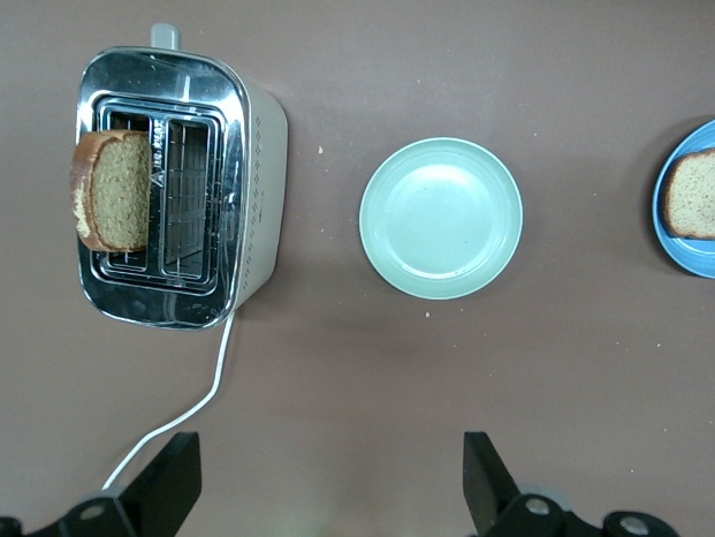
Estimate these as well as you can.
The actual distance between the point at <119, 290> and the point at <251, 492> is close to 0.409 metres.
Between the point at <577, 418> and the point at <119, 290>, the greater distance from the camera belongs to the point at <577, 418>.
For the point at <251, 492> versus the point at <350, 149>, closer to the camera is the point at <350, 149>.
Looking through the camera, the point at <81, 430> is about 0.660 metres away.
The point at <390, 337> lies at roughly 0.605 metres from the camera.
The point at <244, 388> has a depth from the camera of 0.632 metres.
